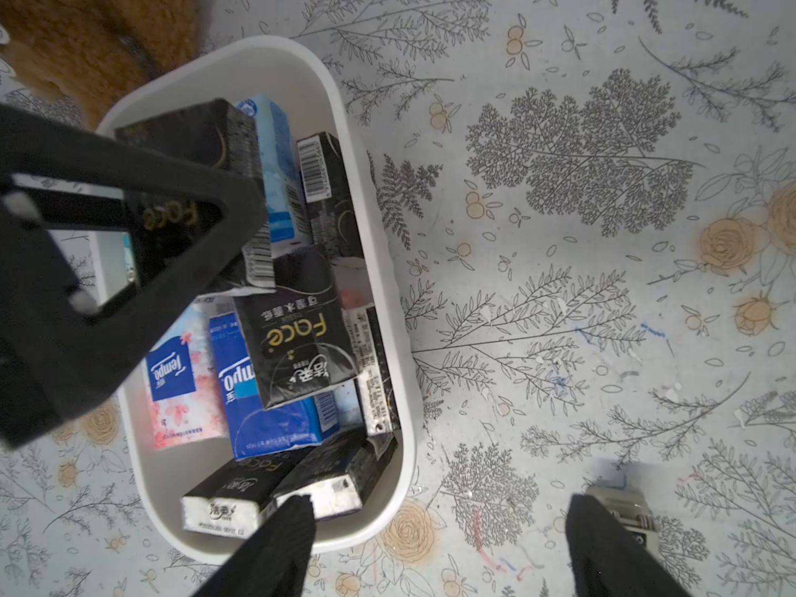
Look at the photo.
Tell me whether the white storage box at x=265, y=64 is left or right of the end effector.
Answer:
left
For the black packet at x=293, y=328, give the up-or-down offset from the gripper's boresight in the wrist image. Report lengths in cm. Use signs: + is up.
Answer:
+1.0
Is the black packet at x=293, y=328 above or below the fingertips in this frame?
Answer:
above
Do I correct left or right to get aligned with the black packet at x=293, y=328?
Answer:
left
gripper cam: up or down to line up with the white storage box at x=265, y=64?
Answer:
up
